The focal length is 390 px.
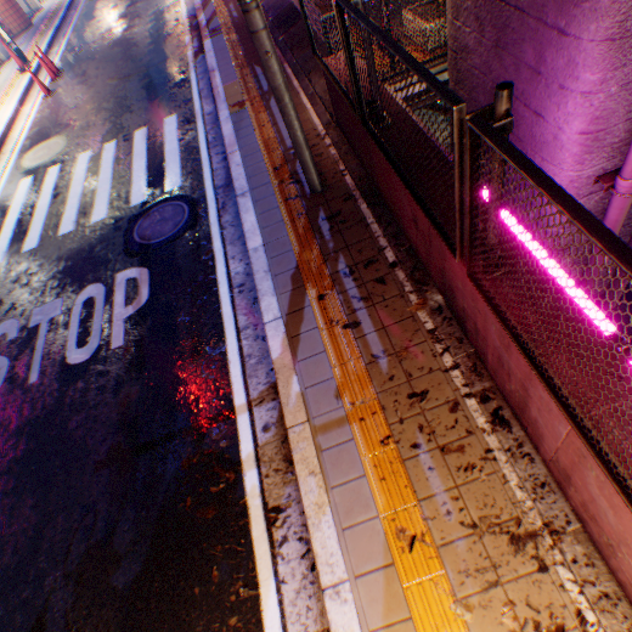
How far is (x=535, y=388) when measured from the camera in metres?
2.49

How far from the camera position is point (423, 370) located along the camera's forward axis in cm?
369

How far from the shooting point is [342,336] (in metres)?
4.21

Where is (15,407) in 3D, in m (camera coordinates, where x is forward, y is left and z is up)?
(5.46, 3.99, -1.25)

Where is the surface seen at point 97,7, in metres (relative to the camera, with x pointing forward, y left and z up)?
(19.67, 10.03, 14.25)

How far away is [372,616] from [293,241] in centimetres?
422

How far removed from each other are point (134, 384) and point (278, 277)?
2.26 meters

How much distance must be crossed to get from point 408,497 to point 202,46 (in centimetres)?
1345

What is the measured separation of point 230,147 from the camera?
7476mm

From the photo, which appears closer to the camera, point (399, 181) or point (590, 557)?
point (590, 557)

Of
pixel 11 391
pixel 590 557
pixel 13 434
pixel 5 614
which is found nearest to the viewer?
pixel 590 557

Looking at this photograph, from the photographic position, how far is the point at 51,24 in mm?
19197

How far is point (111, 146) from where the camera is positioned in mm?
9679

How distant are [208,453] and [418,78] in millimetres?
3802

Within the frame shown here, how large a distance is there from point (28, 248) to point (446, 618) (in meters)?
9.01

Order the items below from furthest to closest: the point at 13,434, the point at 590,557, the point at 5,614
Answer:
the point at 13,434 → the point at 5,614 → the point at 590,557

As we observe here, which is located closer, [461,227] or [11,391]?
[461,227]

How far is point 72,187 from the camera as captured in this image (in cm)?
898

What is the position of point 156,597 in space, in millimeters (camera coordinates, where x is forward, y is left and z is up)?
(3452, 1412, -2513)

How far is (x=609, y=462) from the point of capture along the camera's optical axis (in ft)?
6.10

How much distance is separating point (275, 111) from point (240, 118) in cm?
77

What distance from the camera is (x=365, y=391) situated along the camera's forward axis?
147 inches

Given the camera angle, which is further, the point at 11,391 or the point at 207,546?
the point at 11,391
